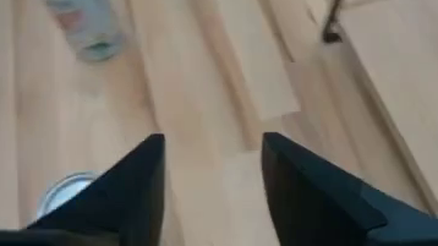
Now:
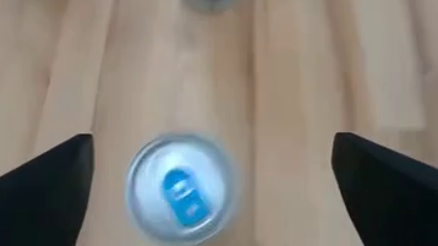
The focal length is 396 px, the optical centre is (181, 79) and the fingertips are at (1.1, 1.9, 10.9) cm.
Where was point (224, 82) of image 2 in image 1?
[128, 117]
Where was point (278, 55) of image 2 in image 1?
[169, 81]
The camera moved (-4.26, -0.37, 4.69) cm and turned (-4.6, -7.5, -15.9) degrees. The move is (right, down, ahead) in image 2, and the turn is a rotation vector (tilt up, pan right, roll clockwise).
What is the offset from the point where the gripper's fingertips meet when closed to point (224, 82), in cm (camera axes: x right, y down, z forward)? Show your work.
Same point in image 1: (128, 117)
Lens distortion: small
Corrected for the turn = (128, 117) rotated by (4.6, 7.5, 15.9) degrees = (176, 77)
Shift in x = 176 - 224 = -48 px
Pixels from centre = 176 - 181 = -5 px
Depth = (focal length × move right - pixels from centre × move ahead) / shift = (396 × (-4.26) - (-5) × 4.69) / (-48) = (-1686.96 - (-23.45)) / (-48) = -1663.51 / (-48) = 34.7 cm
Right of the camera = (x - centre x) × depth / focal length = (224 - 181) × 34.7 / 396 = 3.8 cm
Down from the camera = (y - centre y) × depth / focal length = (82 - 79) × 34.7 / 396 = 0.3 cm
Offset = (right, down, depth) - fingertips = (3.8, 0.3, 34.7) - (1.1, 1.9, 10.9) = (2.7, -1.6, 23.8) cm
Is that point where the fingertips would close? no
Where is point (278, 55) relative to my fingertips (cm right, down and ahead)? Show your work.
Same point in image 1: (169, 81)
Lens distortion: small
Corrected for the turn = (169, 81) rotated by (4.6, 7.5, 15.9) degrees = (225, 53)
Shift in x = 225 - 278 = -53 px
Pixels from centre = 225 - 181 = 44 px
Depth = (focal length × move right - pixels from centre × move ahead) / shift = (396 × (-4.26) - 44 × 4.69) / (-53) = (-1686.96 - 206.36) / (-53) = -1893.32 / (-53) = 35.7 cm
Right of the camera = (x - centre x) × depth / focal length = (278 - 181) × 35.7 / 396 = 8.7 cm
Down from the camera = (y - centre y) × depth / focal length = (55 - 79) × 35.7 / 396 = -2.2 cm
Offset = (right, down, depth) - fingertips = (8.7, -2.2, 35.7) - (1.1, 1.9, 10.9) = (7.6, -4.1, 24.8) cm
Is that point where the fingertips would close? no
